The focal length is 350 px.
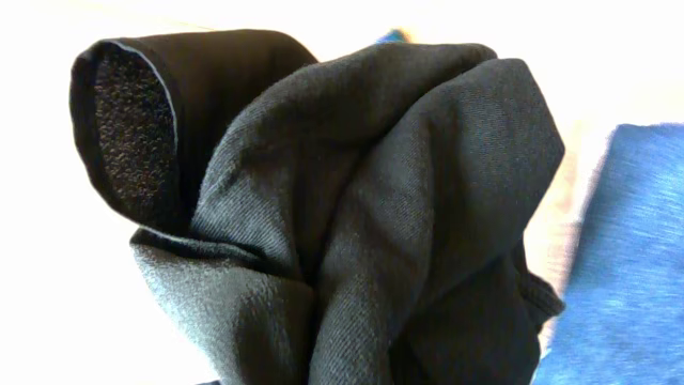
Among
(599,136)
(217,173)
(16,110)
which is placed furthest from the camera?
(16,110)

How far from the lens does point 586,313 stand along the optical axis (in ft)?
0.579

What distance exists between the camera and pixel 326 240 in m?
0.089

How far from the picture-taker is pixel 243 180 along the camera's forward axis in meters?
0.080

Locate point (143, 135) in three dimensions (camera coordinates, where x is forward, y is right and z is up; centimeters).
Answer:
(9.7, -5.5, 1.6)

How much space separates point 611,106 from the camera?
0.238 metres

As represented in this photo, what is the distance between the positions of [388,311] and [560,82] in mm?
274

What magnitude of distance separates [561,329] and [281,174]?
0.617 feet

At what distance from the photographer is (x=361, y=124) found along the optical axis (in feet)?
0.309

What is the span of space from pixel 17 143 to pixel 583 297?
71.6cm

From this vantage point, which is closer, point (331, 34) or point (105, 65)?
point (105, 65)

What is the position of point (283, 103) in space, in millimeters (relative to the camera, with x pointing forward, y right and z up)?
(83, -13, 21)

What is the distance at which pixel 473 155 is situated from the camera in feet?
0.310

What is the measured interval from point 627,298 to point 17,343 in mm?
751

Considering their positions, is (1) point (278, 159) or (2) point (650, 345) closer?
(1) point (278, 159)

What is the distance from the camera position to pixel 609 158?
17.5cm

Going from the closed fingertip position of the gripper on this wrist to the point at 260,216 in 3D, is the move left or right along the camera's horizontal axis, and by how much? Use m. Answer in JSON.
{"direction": "left", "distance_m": 0.018}

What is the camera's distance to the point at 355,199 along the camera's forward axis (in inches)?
3.58

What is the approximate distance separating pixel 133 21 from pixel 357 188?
65.7cm

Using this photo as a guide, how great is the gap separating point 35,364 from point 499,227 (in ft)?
2.380

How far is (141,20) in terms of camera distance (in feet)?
1.894

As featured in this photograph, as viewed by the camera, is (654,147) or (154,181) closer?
(154,181)

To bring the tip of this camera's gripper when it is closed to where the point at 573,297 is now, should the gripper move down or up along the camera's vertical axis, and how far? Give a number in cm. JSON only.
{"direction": "down", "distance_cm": 2.2}

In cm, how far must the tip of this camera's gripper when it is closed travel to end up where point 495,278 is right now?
4.5

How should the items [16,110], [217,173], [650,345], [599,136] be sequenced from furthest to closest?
[16,110], [599,136], [650,345], [217,173]

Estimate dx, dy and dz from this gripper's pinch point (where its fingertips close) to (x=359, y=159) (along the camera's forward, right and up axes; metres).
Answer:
(0.001, 0.006, 0.043)

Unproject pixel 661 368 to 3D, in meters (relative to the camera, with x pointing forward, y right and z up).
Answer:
(0.152, 0.142, -0.078)
